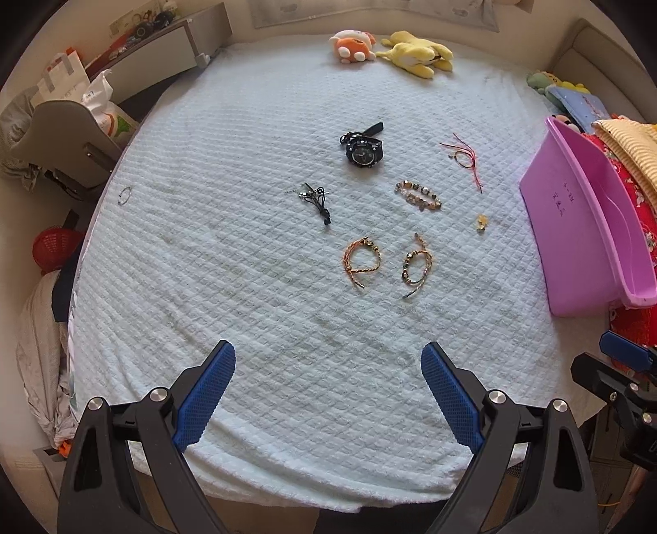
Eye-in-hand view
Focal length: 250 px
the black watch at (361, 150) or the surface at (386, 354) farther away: The black watch at (361, 150)
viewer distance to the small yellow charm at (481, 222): 15.2 inches
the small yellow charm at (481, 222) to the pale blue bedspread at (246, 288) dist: 16.2 inches
